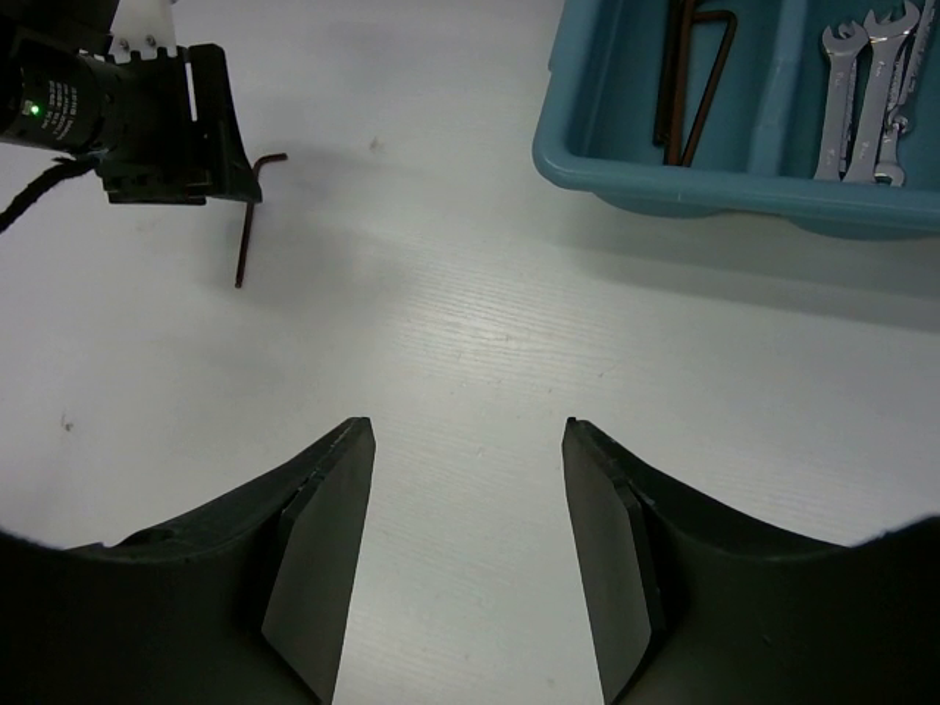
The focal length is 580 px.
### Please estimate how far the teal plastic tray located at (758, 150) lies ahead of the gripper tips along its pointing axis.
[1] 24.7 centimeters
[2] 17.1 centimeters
[1] 24.7 centimeters

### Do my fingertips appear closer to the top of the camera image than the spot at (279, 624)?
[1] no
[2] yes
[2] yes

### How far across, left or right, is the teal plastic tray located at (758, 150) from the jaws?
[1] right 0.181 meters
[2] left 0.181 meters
[1] right 0.181 meters

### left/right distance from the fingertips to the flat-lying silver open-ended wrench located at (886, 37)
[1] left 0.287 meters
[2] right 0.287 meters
[2] right 0.287 meters

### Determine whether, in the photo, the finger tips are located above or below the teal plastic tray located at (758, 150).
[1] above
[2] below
[2] below

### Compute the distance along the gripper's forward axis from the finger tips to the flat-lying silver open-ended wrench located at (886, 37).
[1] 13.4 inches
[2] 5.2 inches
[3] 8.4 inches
[1] 13.4 inches

